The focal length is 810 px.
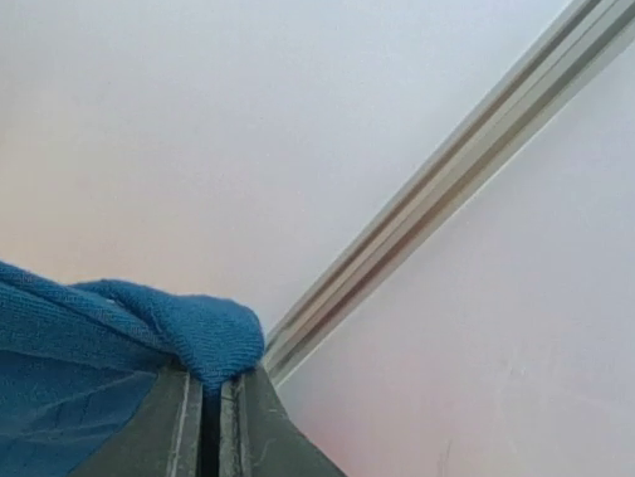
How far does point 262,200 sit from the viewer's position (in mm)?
636

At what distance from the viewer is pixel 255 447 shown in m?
0.096

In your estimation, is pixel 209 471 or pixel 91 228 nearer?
pixel 209 471

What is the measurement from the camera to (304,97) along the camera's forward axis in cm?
55.8

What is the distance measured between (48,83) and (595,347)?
0.373 meters

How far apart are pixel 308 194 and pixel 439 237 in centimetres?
10.4

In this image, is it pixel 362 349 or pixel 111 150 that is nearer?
pixel 111 150

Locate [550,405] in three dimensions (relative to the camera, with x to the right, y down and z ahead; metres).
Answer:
(0.133, 0.098, 0.487)

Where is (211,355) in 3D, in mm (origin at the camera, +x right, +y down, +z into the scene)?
(-18, 19, 132)

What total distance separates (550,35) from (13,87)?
1.130ft

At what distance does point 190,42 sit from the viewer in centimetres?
51.2

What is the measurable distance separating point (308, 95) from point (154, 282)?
0.247m

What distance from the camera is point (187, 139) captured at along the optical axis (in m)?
0.577

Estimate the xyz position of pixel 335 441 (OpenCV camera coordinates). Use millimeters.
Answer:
(13, 168, 672)

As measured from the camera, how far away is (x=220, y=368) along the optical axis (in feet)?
0.421

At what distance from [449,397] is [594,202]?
0.161 metres

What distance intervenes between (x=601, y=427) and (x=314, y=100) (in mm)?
271

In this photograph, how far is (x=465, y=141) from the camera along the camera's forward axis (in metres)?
0.587

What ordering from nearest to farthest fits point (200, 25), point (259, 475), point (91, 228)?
point (259, 475), point (200, 25), point (91, 228)

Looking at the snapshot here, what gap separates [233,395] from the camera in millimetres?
118

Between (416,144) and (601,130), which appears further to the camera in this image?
(416,144)

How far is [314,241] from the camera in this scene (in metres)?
0.682

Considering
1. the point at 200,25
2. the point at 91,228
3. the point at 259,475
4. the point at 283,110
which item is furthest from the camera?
the point at 91,228
